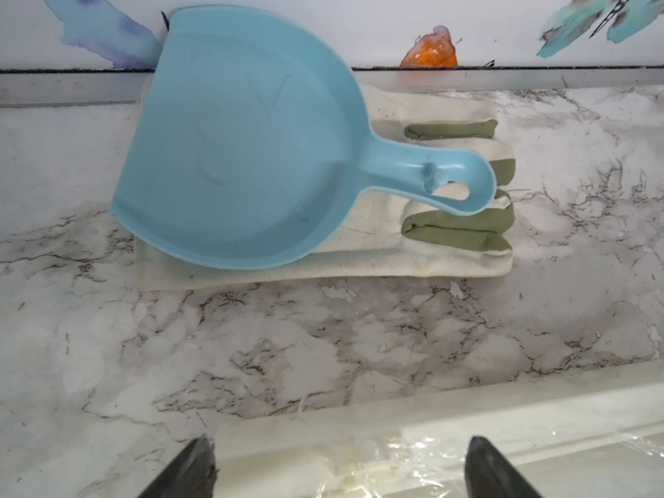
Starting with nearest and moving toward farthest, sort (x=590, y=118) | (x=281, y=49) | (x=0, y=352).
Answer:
(x=0, y=352) < (x=281, y=49) < (x=590, y=118)

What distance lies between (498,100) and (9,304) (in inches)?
14.19

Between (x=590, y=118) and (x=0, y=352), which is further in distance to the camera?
(x=590, y=118)

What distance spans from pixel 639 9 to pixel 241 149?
34.9 centimetres

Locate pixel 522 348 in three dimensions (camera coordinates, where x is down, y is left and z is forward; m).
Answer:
(0.066, -0.135, 0.240)

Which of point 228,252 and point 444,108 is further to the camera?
point 444,108

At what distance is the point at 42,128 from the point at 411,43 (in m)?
0.252

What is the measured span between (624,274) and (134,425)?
1.201 ft

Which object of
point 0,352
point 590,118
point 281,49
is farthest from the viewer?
point 590,118

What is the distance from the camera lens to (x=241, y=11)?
0.206 meters

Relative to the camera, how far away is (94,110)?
0.680 ft

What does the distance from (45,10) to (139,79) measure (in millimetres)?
50

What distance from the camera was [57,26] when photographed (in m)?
0.196

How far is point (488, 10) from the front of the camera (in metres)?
0.256

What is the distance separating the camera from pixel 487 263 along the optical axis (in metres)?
0.242

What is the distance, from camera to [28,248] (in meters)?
0.180

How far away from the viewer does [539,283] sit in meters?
0.257

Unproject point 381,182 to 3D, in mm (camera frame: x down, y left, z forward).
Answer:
(-36, -30, 202)

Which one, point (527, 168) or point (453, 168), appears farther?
point (527, 168)

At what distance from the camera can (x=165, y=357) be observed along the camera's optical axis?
183mm

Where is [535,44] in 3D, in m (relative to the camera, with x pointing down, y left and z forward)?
(-0.166, -0.177, 0.300)

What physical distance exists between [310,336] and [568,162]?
0.872ft

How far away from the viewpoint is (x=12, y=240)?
0.590ft
